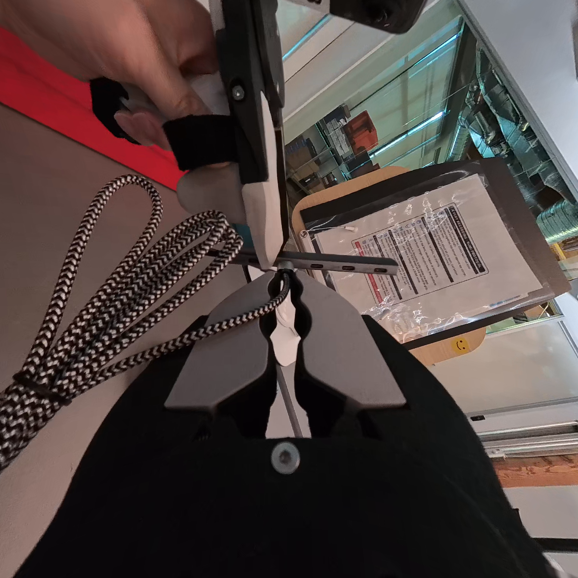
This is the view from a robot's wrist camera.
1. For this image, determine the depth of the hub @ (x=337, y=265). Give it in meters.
The hub @ (x=337, y=265) is at a depth of 0.16 m.
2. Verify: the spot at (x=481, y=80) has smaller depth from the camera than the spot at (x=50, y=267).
No.
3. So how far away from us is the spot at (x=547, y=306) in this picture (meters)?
The spot at (x=547, y=306) has a depth from the camera of 3.16 m.
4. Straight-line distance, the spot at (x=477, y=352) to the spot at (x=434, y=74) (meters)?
As the crow flies, the spot at (x=477, y=352) to the spot at (x=434, y=74) is 4.12 m.
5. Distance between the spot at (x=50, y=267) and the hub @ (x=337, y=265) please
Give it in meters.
Measured in 3D, the distance from the spot at (x=50, y=267) to the hub @ (x=337, y=265) is 0.25 m.
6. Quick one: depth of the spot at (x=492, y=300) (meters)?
Along the camera's viewing axis, the spot at (x=492, y=300) is 0.37 m out.
